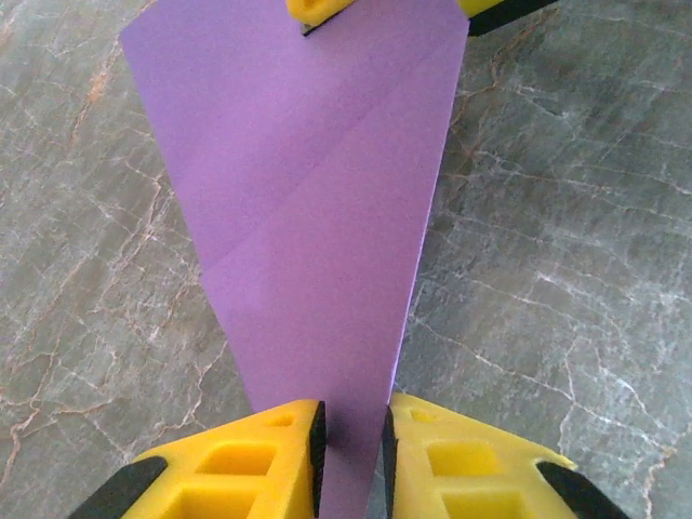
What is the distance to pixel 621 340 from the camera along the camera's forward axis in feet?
0.332

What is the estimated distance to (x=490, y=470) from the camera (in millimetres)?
68

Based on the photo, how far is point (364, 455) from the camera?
0.100m

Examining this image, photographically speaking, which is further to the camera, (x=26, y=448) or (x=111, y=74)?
(x=111, y=74)

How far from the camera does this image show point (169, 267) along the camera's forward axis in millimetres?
153

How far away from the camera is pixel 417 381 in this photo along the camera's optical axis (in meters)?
0.114

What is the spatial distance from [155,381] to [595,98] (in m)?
0.161

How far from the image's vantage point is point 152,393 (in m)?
0.141

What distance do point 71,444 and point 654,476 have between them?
171 mm

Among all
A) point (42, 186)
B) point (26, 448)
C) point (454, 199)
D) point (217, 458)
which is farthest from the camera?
point (42, 186)

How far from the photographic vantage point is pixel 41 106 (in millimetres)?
210

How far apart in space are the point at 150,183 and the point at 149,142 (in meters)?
0.020

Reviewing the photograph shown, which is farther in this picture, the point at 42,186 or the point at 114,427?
the point at 42,186

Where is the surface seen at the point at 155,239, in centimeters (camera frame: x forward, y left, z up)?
(15.9, 7.0, 0.8)

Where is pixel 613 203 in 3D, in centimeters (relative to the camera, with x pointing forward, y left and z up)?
(11.1, -7.2, 1.5)

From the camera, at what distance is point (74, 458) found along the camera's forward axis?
143mm
